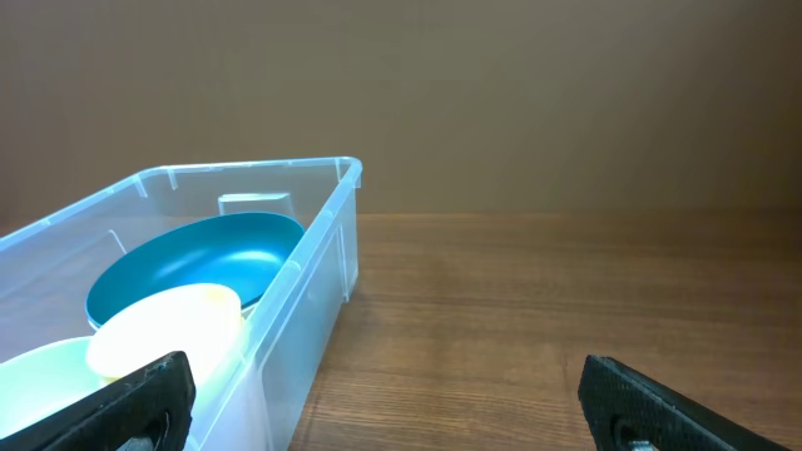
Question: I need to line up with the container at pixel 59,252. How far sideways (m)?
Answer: 0.303 m to the left.

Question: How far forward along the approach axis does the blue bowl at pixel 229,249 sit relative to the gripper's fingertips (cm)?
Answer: 34.2 cm.

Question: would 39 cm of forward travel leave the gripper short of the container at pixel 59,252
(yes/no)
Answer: No.

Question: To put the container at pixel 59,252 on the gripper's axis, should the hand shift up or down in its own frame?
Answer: Down.

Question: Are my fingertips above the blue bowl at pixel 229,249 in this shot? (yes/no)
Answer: No.

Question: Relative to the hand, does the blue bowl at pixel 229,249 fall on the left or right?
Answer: Left.

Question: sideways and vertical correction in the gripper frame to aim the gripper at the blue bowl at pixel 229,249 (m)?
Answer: 0.197 m to the left; 0.151 m down.

